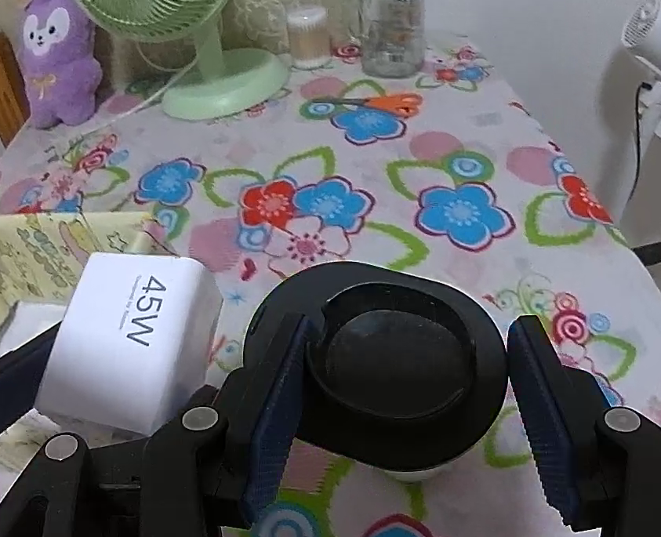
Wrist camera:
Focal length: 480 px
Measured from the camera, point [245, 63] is 23 inches away.
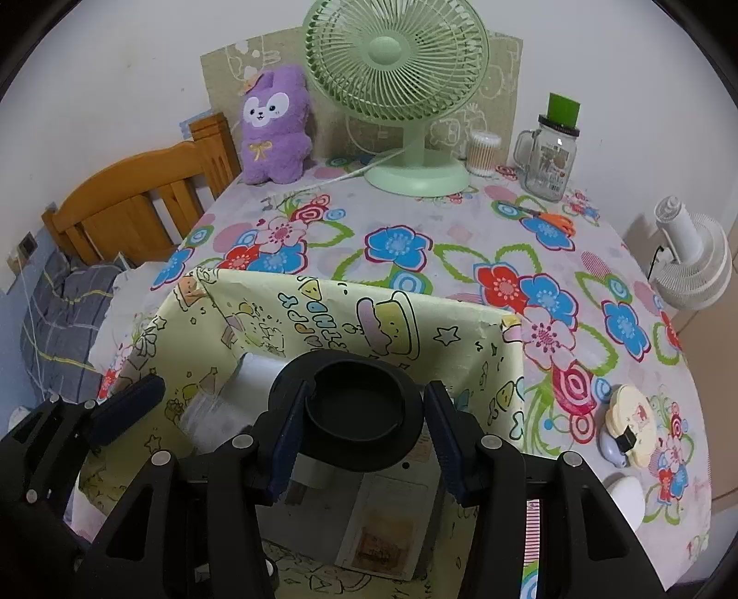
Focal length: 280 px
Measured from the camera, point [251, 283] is 6 inches away.
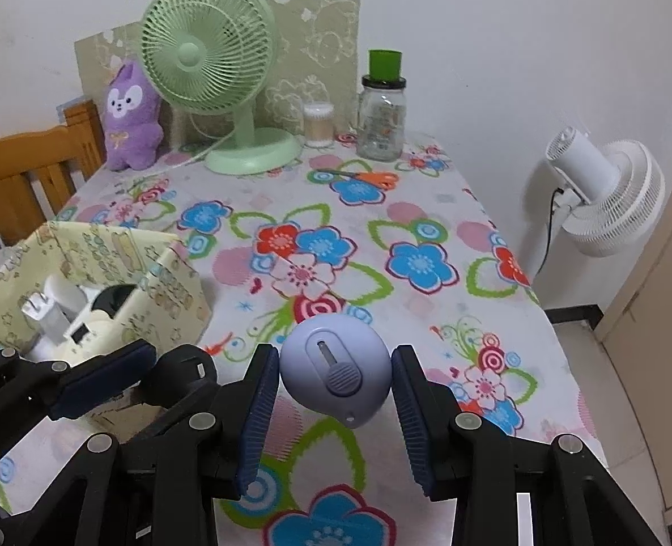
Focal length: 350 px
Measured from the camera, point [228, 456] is 3 inches away.
